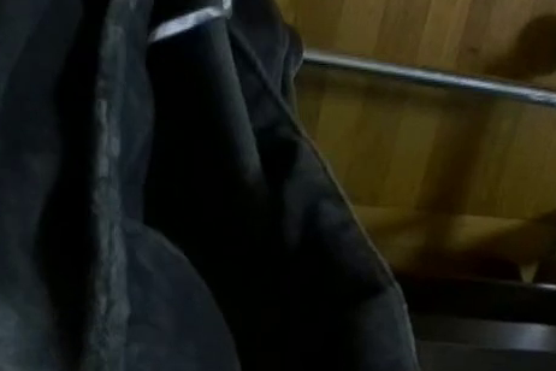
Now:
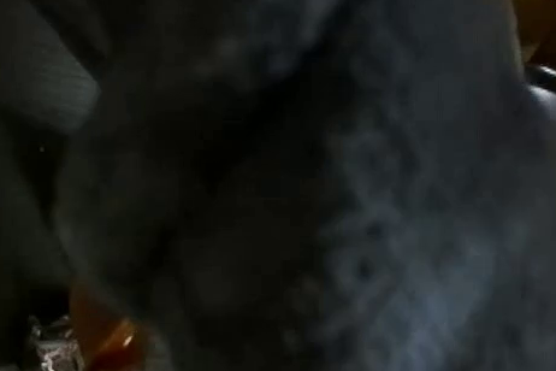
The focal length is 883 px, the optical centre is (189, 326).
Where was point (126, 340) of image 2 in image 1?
out of view
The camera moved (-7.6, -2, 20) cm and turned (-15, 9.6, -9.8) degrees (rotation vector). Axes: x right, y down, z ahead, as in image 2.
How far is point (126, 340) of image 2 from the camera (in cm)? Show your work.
In image 1: out of view, so can't triangulate
Depth by eye: about 43.9 cm
